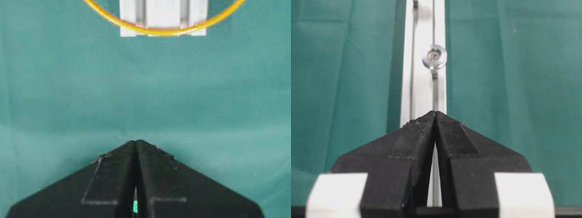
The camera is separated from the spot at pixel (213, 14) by 12.8 in.
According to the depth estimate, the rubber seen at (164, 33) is 11.4 in from the camera.
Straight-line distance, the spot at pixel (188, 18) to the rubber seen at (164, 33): 0.8 in.
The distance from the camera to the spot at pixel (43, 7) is 12.4 in.
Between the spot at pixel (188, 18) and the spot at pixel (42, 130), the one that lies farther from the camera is the spot at pixel (42, 130).
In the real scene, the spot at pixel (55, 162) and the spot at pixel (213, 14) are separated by 7.0 in, point to point.
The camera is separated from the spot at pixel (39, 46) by 12.8 in.
